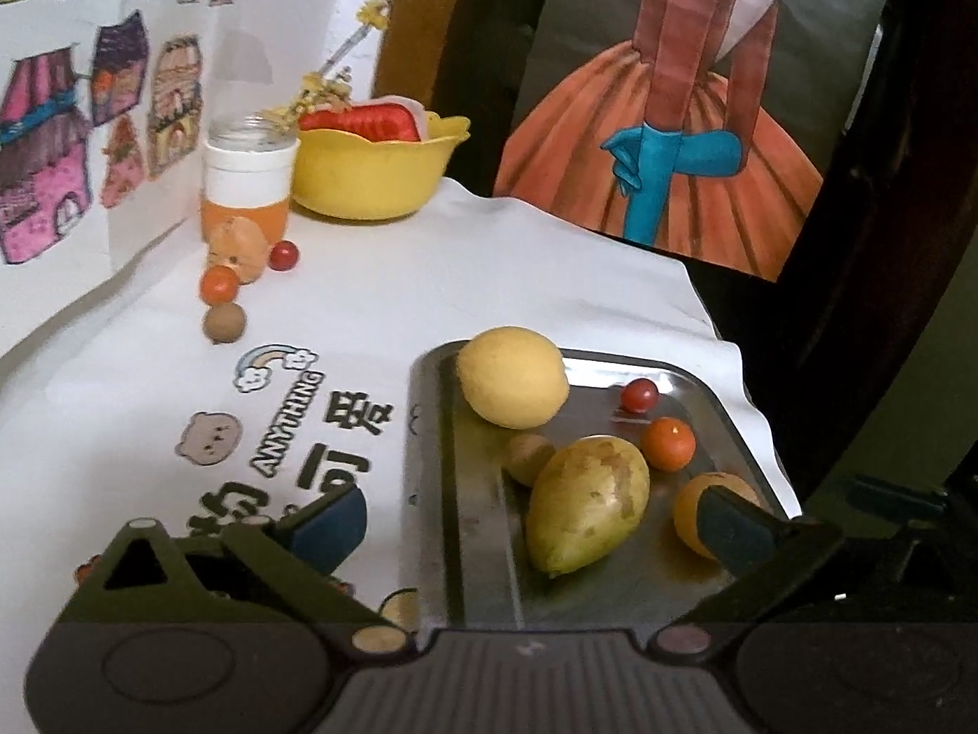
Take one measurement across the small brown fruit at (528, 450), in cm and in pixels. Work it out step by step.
Physical size ≈ 2.6 cm
Endpoints: (511, 477), (539, 435)
Size in pixels = √((539 − 511)² + (477 − 435)²) = 50 px
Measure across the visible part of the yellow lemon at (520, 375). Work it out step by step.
Physical size ≈ 5.9 cm
Endpoints: (462, 392), (564, 364)
Size in pixels = √((564 − 462)² + (392 − 364)²) = 106 px
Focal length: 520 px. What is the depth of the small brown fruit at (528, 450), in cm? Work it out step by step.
Distance from the camera = focal length × physical size ÷ size in pixels = 520 × 2.6 ÷ 50 = 27.0 cm
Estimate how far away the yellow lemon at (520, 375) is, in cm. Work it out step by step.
Distance from the camera = focal length × physical size ÷ size in pixels = 520 × 5.9 ÷ 106 = 28.9 cm
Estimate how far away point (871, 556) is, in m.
0.075
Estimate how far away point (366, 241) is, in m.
0.460
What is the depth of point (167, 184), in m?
0.305
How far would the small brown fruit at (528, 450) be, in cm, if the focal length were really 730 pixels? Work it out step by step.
Distance from the camera = focal length × physical size ÷ size in pixels = 730 × 2.6 ÷ 50 = 38.0 cm
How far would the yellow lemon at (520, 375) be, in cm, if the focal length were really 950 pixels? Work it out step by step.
Distance from the camera = focal length × physical size ÷ size in pixels = 950 × 5.9 ÷ 106 = 52.9 cm
